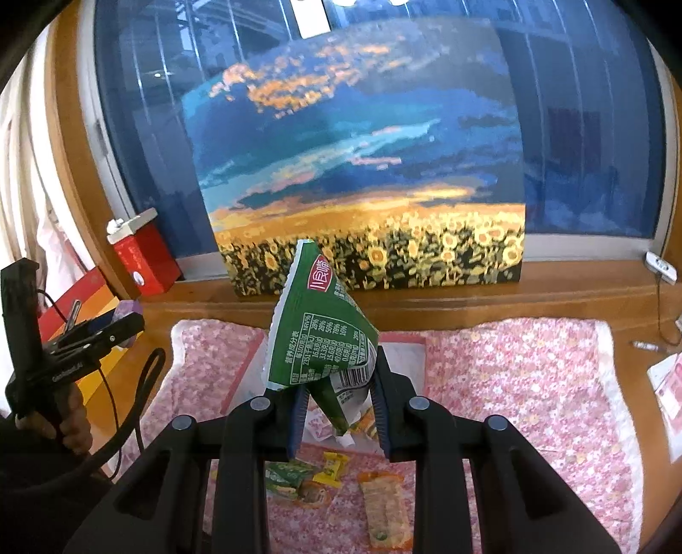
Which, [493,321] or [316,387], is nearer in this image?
[316,387]

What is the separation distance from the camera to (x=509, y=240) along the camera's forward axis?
30.8 cm

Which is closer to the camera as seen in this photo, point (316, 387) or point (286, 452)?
point (286, 452)

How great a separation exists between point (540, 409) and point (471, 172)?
1.046ft

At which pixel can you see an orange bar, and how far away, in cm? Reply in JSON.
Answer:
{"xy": [383, 507], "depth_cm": 19.8}

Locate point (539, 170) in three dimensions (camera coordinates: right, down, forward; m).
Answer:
(0.304, -0.178, 0.290)

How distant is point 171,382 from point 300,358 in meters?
0.49

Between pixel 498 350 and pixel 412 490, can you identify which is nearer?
pixel 412 490

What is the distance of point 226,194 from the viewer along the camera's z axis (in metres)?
0.38

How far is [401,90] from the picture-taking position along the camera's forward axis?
24.9cm

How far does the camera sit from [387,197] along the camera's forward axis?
32.6cm

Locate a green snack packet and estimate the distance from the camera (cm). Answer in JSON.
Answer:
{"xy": [320, 333], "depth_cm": 8.4}

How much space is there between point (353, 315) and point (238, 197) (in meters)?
0.36

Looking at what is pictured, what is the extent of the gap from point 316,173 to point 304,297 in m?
0.29

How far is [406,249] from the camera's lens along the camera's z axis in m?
0.35

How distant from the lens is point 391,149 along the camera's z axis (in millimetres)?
293

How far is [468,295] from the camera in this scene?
0.35 metres

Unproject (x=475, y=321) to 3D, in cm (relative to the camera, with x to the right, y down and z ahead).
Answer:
(19.5, 5.3, 34.5)

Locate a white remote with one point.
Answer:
(660, 266)

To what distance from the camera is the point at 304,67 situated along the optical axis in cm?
25.4
